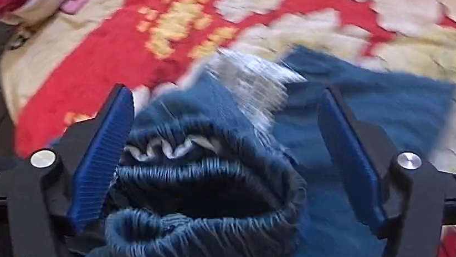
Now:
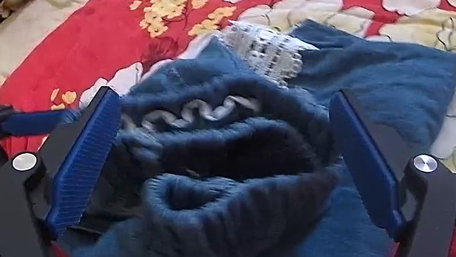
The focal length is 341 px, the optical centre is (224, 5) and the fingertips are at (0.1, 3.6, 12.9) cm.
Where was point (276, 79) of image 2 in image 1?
[261, 111]
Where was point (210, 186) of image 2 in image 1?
[165, 222]
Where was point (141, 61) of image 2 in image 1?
[147, 85]
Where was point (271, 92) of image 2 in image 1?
[227, 134]
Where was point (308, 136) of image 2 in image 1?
[263, 178]
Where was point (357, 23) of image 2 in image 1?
[352, 45]
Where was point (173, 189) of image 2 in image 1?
[130, 223]
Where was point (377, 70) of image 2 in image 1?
[361, 102]
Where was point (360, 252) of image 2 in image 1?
out of view
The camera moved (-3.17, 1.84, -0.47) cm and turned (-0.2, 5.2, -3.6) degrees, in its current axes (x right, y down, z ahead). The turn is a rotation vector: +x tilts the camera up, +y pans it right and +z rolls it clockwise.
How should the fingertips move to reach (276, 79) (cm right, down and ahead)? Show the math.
In image 1: (261, 111)
Lens distortion: small
Without the rotation = (261, 111) rotated by (0.2, -5.2, 3.6) degrees = (223, 110)
Shift in x = 223 − 276 = -53 px
Pixels from centre = 223 − 224 = -1 px
Depth = (focal length × move right − pixels from centre × move ahead) ÷ shift = (341 × (-3.17) − (-1) × (-0.47)) ÷ (-53) = (-1080.97 − 0.47) ÷ (-53) = -1081.44 ÷ (-53) = 20.4 cm
Right of the camera = (x − centre x) × depth ÷ focal length = (276 − 224) × 20.4 ÷ 341 = 3.1 cm
Down from the camera = (y − centre y) × depth ÷ focal length = (79 − 5) × 20.4 ÷ 341 = 4.4 cm
Offset = (right, down, depth) − fingertips = (3.1, 4.4, 20.4) − (0.1, 3.6, 12.9) = (3.0, 0.8, 7.5) cm
Between the fingers? no
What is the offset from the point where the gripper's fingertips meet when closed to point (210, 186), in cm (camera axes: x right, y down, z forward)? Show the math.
In image 1: (165, 222)
Lens distortion: too large to triangulate
Depth by eye ≈ 11.6 cm
Right of the camera ≈ -0.5 cm
Down from the camera ≈ 6.8 cm
Offset = (right, down, depth) − fingertips = (-0.5, 6.8, 11.6) − (0.1, 3.6, 12.9) = (-0.6, 3.2, -1.3) cm
Between the fingers? no
